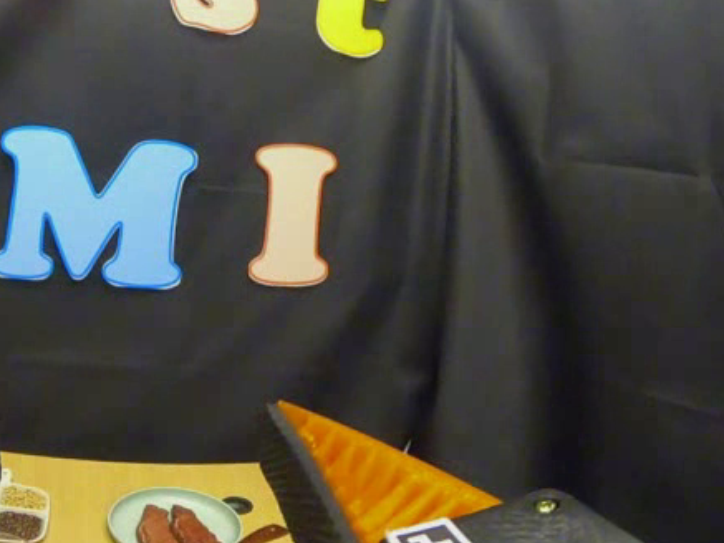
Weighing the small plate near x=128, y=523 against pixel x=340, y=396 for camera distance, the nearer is the small plate near x=128, y=523.
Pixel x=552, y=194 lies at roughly 0.96 meters from the camera.
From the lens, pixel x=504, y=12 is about 1.03 meters away.
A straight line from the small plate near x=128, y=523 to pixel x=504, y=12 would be 1.28 meters long.
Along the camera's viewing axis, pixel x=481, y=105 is 1.09 meters out.
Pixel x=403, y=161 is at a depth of 1.12 meters.
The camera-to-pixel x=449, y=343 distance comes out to 1.05 meters.
